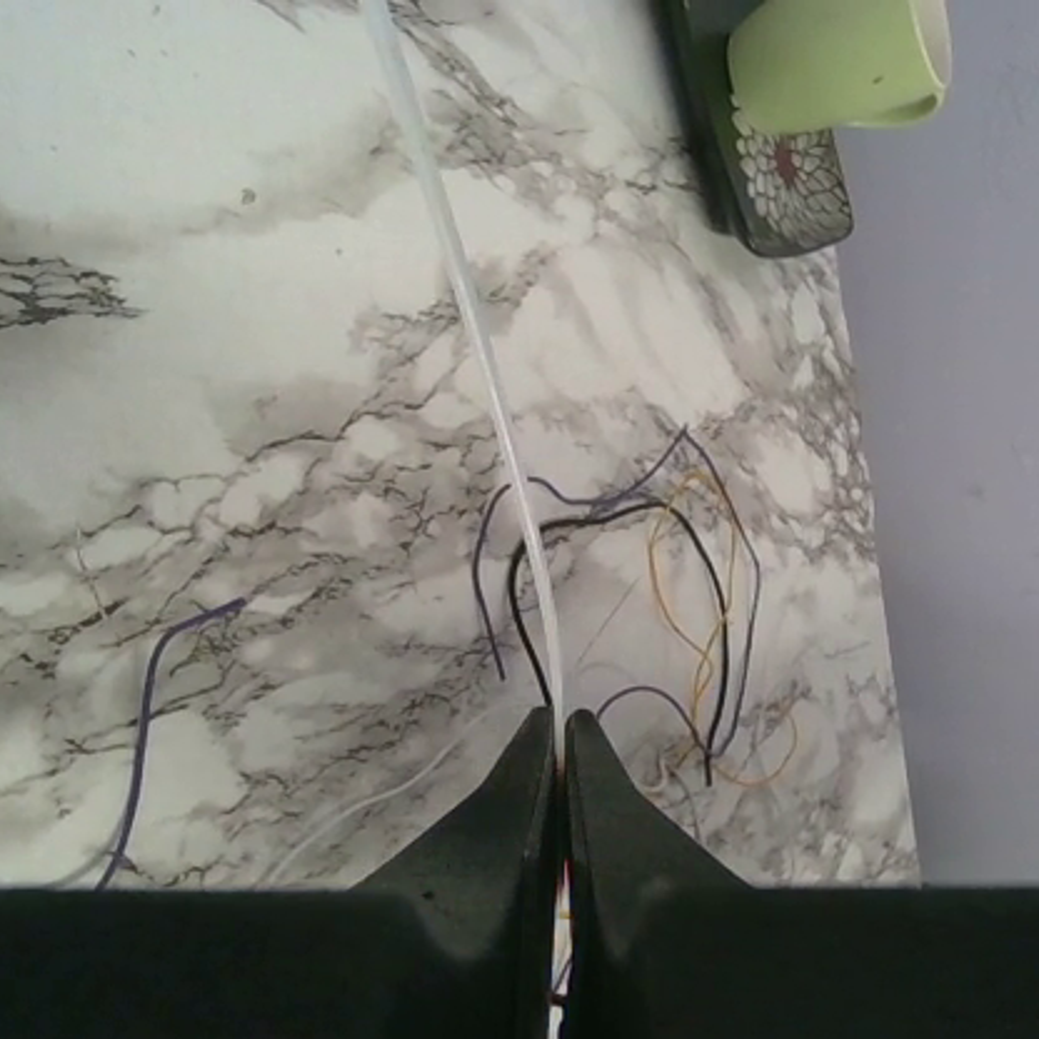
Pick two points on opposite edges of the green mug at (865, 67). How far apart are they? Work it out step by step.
Real size ≈ 12.0 cm
Endpoints: (730, 67), (950, 67)
Apparent size = 950 - 730 = 220 px
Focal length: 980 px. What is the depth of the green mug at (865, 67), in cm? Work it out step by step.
Depth = focal length * real size / apparent size = 980 * 12.0 / 220 = 53.5 cm
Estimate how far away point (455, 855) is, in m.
0.088
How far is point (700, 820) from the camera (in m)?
0.457
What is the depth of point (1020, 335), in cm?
71.2
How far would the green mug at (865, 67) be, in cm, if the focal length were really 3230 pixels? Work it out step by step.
Depth = focal length * real size / apparent size = 3230 * 12.0 / 220 = 176.2 cm
